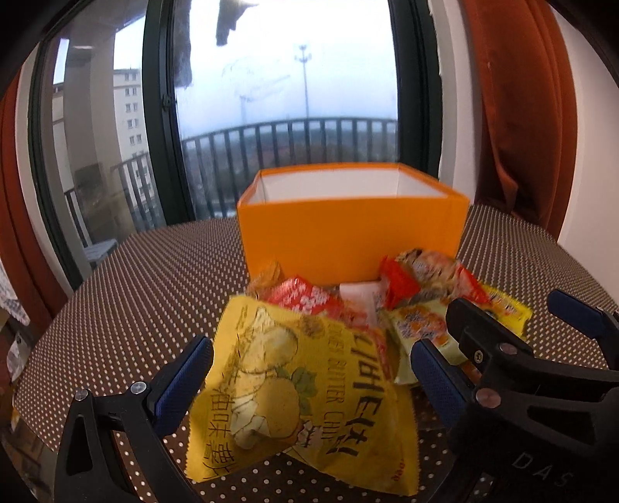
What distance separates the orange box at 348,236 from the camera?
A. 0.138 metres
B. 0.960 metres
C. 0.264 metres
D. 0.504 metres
C.
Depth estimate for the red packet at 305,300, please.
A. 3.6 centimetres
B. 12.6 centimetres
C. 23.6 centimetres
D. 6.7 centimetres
C.
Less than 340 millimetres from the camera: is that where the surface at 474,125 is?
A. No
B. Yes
A.
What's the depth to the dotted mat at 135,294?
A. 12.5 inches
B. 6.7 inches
A.
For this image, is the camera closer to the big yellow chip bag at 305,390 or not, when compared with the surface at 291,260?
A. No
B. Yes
B.
